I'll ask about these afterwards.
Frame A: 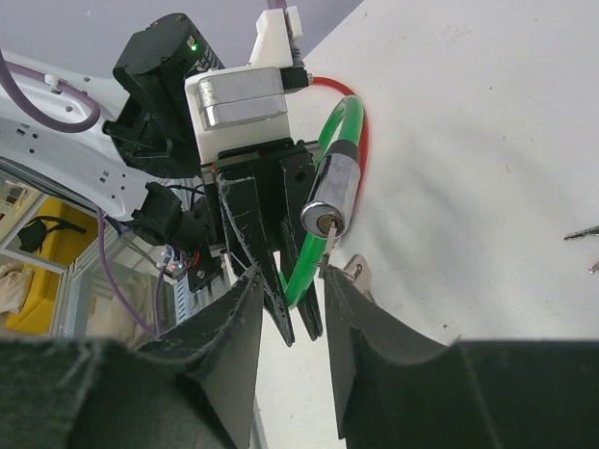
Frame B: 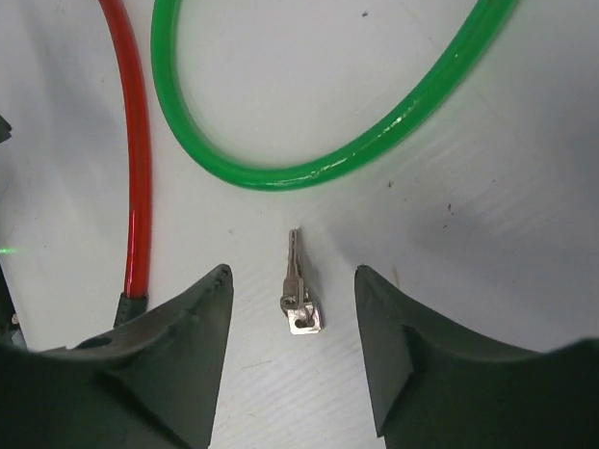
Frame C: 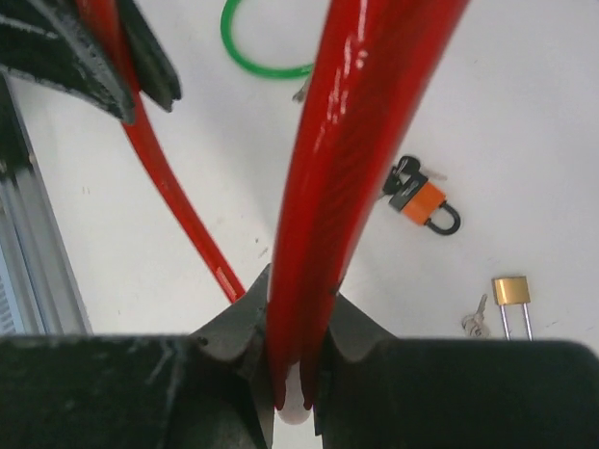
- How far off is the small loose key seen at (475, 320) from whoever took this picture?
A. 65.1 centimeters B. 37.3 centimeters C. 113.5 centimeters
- B
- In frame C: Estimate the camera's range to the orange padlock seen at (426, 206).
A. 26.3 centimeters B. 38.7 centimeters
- B
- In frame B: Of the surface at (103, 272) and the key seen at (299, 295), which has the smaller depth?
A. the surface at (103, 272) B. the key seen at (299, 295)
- B
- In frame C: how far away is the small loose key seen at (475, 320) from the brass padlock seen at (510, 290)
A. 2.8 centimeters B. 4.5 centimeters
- B
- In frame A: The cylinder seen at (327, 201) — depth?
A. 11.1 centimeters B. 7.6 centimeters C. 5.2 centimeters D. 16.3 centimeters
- D
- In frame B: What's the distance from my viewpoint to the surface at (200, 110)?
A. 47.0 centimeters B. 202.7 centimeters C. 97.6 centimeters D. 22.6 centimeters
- D
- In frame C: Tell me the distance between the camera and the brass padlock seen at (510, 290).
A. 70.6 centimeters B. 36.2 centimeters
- B
